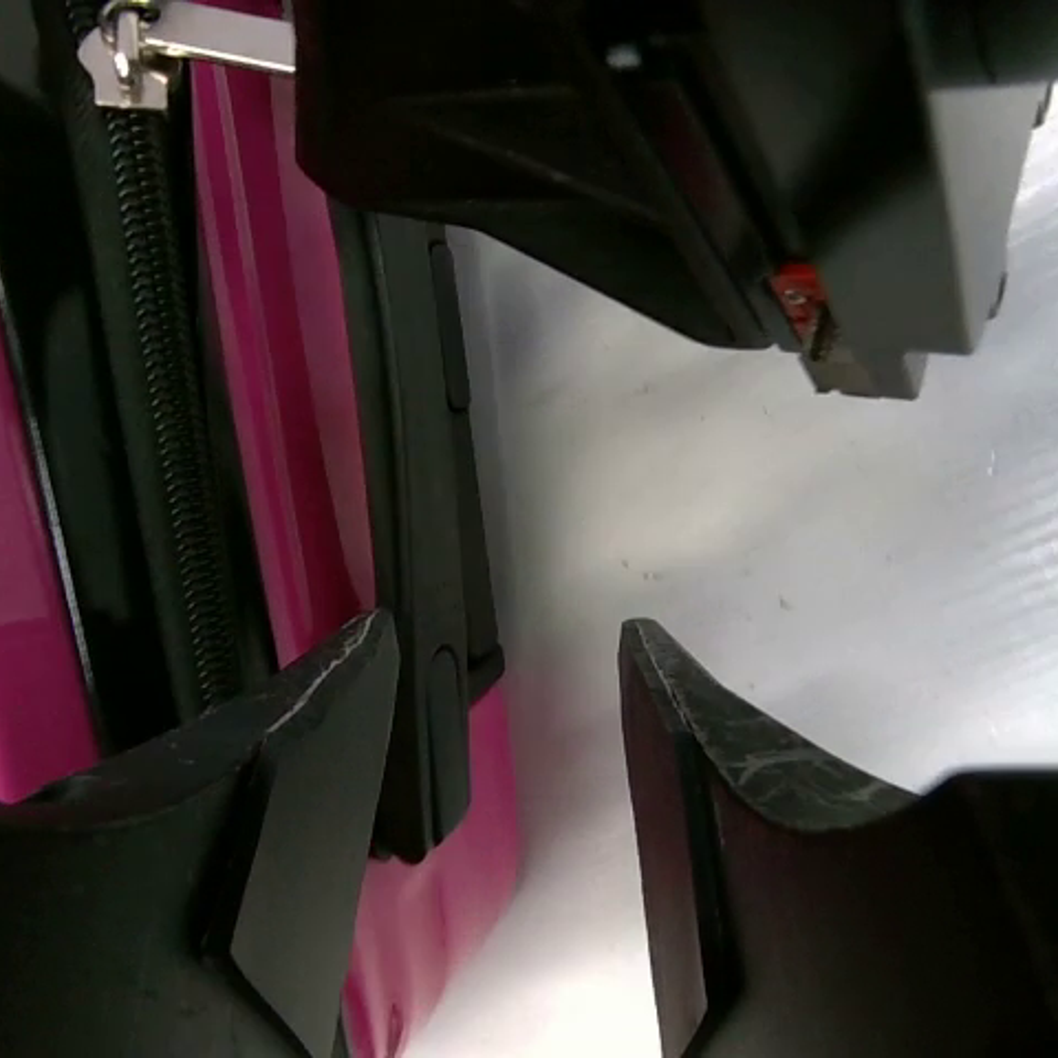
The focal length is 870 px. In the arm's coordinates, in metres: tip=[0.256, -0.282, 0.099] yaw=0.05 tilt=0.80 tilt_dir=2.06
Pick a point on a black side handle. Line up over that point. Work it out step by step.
Black side handle: pixel (430, 554)
Going straight down, the gripper lands at: (644, 550)
Offset right in the image ≈ -0.020 m
Offset up in the image ≈ 0.011 m
Image right, in the arm's axes = (cos(yaw), sin(yaw)) = (cos(0.05), sin(0.05)) = (0.999, 0.050)
Image up, in the arm's axes = (-sin(yaw), cos(yaw)) = (-0.050, 0.999)
Move = offset right · image right + offset up · image up = -0.020 · (0.999, 0.050) + 0.011 · (-0.050, 0.999) = (-0.021, 0.010) m
New position = tip + move = (0.256, -0.282) + (-0.021, 0.010) = (0.235, -0.272) m
Distance to move = √((-0.021)² + 0.010²) = 0.023 m
Lined up already (within 0.02 m)? 0.023 ≥ 0.02, so no
